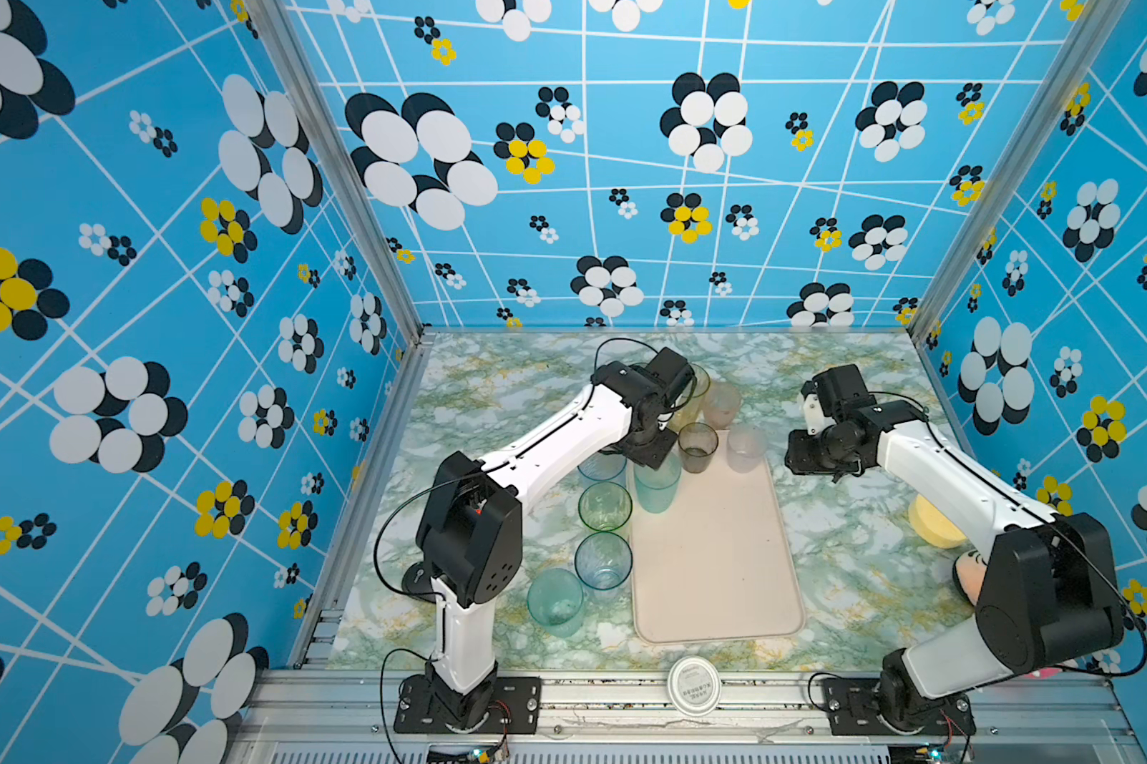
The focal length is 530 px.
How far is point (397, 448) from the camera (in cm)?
104.6
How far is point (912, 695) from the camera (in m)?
0.646
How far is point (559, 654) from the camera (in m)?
0.802
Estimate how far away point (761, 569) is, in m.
0.873
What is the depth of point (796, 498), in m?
0.965
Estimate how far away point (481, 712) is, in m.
0.682
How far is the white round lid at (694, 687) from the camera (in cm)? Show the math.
Actual size ≈ 7.3 cm
Edges: (674, 707), (714, 667)
Apparent size = √((714 - 674)² + (707 - 667)²) = 57 px
Depth = focal length × actual size / apparent size = 530 × 7.3 / 57 = 67.9 cm
